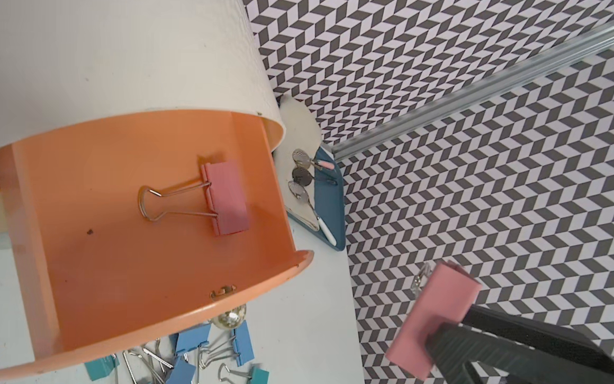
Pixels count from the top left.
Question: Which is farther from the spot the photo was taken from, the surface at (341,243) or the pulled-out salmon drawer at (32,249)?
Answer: surface at (341,243)

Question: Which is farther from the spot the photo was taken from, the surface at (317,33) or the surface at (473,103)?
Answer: surface at (473,103)

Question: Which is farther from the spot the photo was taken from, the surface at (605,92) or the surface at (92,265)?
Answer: surface at (605,92)

